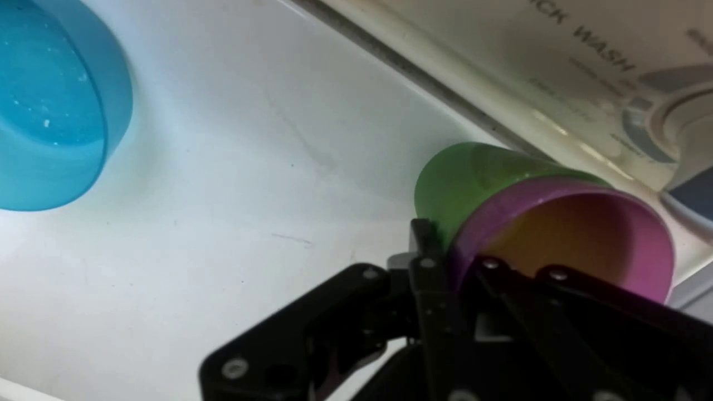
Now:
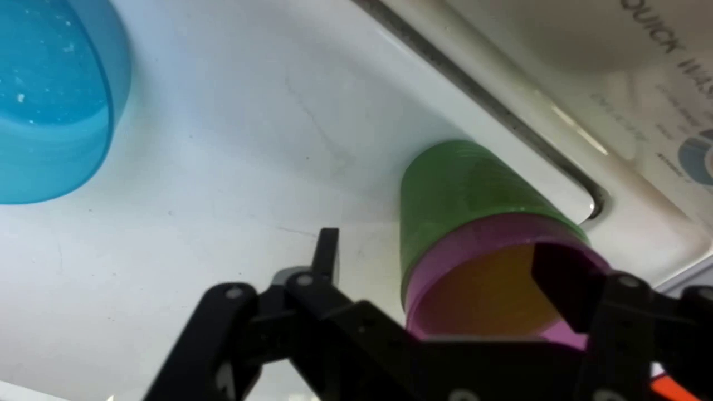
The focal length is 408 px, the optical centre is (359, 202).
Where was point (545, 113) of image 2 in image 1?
[515, 110]
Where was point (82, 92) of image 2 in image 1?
[95, 115]
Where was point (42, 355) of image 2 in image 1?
[74, 363]
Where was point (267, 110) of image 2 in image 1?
[252, 122]
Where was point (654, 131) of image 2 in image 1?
[596, 112]
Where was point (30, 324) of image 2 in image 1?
[63, 333]
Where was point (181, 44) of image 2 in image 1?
[173, 68]
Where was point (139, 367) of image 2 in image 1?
[159, 377]
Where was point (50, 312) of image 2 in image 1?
[79, 321]
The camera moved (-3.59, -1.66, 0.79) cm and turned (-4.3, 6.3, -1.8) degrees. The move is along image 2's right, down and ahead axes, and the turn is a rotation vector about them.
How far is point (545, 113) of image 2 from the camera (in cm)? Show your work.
In image 1: (515, 110)
Lens distortion: small
With the camera's turn undone = (515, 110) rotated by (4.3, -6.3, 1.8) degrees = (471, 85)
Parallax in x = 471 - 545 = -74 px
Pixels from centre = 471 - 359 = 112 px
Depth = (focal length * move right - pixels from centre * move ahead) / parallax = (408 * (-3.59) - 112 * 0.79) / (-74) = (-1464.72 - 88.48) / (-74) = -1553.2 / (-74) = 21.0 cm
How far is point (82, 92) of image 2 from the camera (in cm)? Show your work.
In image 1: (95, 115)
Lens distortion: small
With the camera's turn undone = (95, 115) rotated by (4.3, -6.3, 1.8) degrees = (23, 64)
Parallax in x = 23 - 82 = -59 px
Pixels from centre = 23 - 359 = -336 px
Depth = (focal length * move right - pixels from centre * move ahead) / parallax = (408 * (-3.59) - (-336) * 0.79) / (-59) = (-1464.72 - (-265.44)) / (-59) = -1199.28 / (-59) = 20.3 cm
